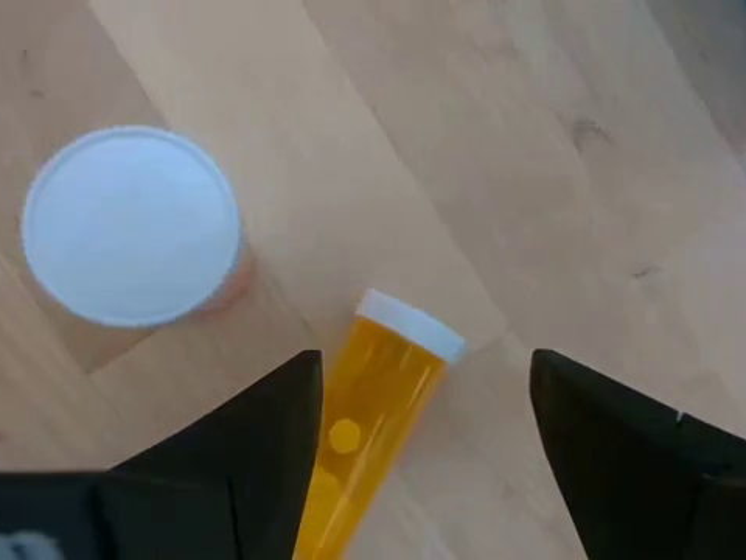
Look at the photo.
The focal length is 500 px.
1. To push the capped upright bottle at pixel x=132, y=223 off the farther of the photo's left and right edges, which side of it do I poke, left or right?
left
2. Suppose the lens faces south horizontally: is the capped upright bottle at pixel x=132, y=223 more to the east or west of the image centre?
east
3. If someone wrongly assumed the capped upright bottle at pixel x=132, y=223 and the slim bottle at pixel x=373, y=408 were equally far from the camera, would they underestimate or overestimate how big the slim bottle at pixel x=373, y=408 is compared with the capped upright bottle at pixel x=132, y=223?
underestimate
